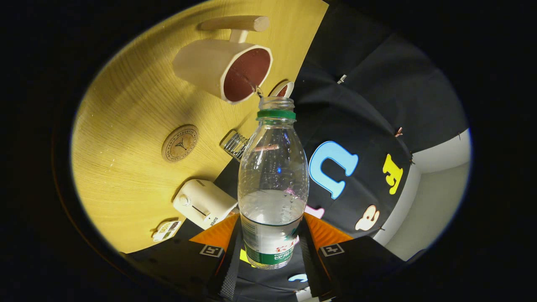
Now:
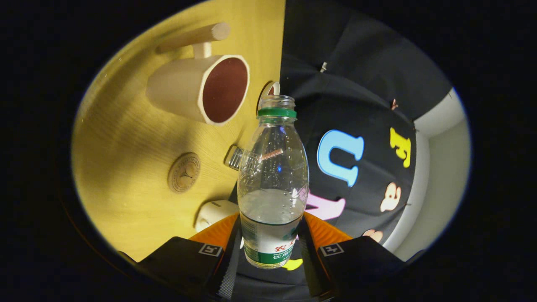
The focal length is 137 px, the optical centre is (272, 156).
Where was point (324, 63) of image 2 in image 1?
[344, 75]
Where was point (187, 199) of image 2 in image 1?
[174, 170]
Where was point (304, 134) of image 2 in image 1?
[304, 138]
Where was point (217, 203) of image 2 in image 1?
[202, 182]
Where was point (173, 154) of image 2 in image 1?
[176, 122]
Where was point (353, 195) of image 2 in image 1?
[333, 208]
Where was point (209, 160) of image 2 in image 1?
[207, 138]
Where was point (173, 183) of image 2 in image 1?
[166, 150]
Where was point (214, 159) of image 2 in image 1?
[212, 138]
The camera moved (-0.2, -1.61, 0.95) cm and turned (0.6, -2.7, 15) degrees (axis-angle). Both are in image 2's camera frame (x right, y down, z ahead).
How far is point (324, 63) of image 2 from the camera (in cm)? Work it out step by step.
Same point in image 1: (344, 75)
Lens distortion: too large to triangulate
Depth by eye ≈ 67.6 cm
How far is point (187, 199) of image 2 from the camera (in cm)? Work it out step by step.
Same point in image 1: (174, 170)
Lens distortion: too large to triangulate
Depth by eye ≈ 23.6 cm
